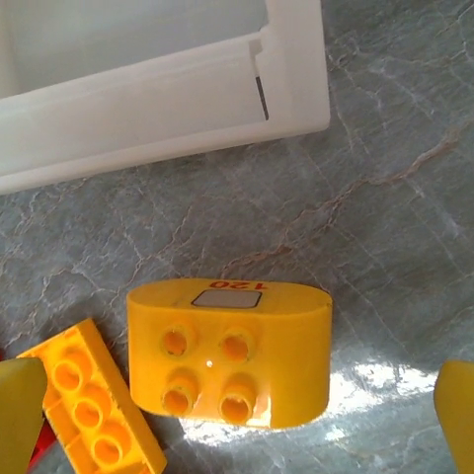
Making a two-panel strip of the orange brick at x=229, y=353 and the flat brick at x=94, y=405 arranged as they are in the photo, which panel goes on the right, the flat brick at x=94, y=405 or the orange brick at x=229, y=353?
the orange brick
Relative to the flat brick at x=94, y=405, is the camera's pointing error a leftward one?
no
